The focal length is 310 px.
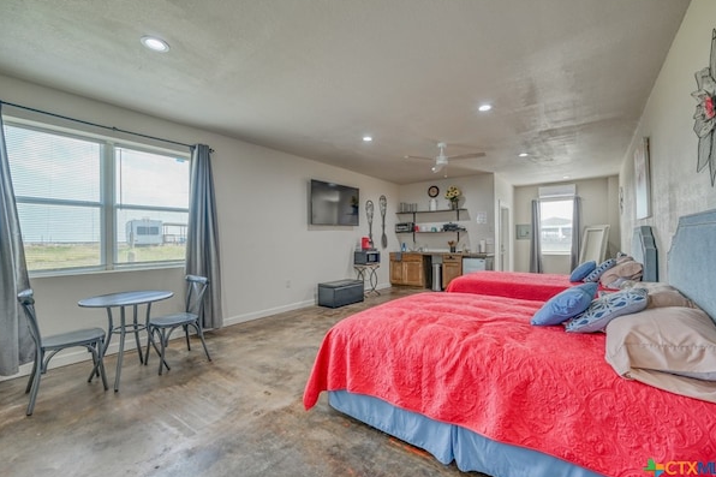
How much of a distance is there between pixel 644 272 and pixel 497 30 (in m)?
2.59

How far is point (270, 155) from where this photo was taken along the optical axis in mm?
5023

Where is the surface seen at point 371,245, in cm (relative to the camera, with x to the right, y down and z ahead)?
(33, 16, 716)

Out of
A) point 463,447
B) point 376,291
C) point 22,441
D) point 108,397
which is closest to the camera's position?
point 463,447

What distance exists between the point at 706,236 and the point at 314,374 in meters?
2.33

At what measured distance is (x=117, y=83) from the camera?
2899 mm

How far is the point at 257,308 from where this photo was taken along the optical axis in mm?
4804

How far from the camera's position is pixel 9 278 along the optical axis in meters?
2.66

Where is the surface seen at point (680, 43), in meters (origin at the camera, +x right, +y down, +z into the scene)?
(2.19, -1.32, 2.08)

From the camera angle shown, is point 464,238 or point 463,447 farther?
point 464,238

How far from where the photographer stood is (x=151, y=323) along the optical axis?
2.88 metres

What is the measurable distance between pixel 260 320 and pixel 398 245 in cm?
440

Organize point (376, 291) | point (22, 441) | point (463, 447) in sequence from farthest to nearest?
1. point (376, 291)
2. point (22, 441)
3. point (463, 447)

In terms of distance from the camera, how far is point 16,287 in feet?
8.87

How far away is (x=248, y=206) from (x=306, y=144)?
129 centimetres

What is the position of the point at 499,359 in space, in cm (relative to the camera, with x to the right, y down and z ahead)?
(71, 61, 156)

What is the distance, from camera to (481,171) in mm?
6600

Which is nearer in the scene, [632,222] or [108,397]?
[108,397]

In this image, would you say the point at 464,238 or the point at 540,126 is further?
the point at 464,238

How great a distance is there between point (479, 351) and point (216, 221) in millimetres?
3685

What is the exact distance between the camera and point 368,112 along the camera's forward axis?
139 inches

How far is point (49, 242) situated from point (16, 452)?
1.99 meters

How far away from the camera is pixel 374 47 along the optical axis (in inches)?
91.0
